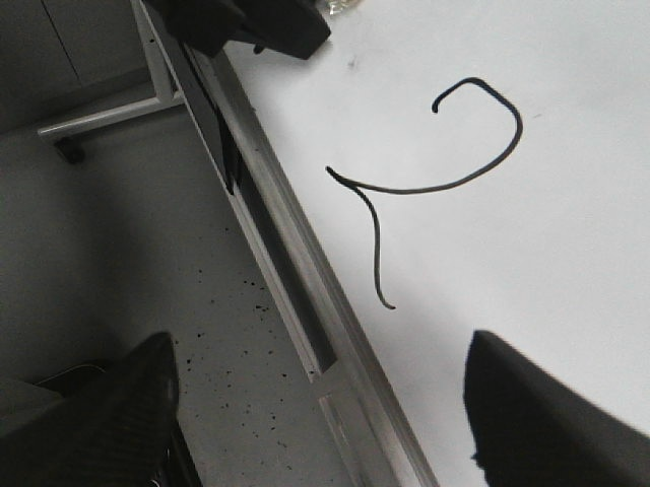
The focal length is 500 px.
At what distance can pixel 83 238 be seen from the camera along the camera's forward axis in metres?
1.147

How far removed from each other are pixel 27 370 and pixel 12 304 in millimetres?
152

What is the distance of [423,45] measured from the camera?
0.769ft

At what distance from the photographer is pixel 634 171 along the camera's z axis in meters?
0.186

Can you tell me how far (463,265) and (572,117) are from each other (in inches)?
2.92

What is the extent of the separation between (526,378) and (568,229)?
126mm

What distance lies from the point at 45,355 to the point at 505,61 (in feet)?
3.651

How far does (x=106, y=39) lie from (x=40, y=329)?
624mm

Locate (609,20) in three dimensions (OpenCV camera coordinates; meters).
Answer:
(0.107, -0.081, 0.191)

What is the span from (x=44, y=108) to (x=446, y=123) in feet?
4.053

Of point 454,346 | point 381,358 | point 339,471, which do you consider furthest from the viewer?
point 339,471

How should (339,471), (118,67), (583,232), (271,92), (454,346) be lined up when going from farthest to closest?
1. (118,67)
2. (339,471)
3. (271,92)
4. (454,346)
5. (583,232)

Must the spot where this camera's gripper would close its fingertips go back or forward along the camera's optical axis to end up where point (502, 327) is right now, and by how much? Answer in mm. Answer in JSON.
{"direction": "forward", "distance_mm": 96}

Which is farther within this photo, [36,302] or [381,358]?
[36,302]

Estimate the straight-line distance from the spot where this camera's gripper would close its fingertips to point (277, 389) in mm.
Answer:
989

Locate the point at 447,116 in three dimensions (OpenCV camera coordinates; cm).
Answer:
(5.4, -5.3, 22.7)

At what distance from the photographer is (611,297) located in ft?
0.623

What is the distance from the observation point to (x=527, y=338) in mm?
207

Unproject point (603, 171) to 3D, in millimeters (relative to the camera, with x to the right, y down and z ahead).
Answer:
(105, -23, 192)

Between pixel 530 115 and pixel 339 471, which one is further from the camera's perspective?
pixel 339 471

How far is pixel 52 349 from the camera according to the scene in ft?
3.441

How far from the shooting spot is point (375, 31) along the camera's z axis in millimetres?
249

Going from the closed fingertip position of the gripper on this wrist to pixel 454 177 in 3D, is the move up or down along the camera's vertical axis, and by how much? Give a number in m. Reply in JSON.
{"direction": "up", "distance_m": 0.057}

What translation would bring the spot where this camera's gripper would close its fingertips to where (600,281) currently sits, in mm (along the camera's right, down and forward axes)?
(103, -13, 75)

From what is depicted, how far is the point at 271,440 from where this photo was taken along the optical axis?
3.338 feet

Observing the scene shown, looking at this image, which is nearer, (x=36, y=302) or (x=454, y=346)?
(x=454, y=346)

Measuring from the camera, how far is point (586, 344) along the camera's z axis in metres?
0.195
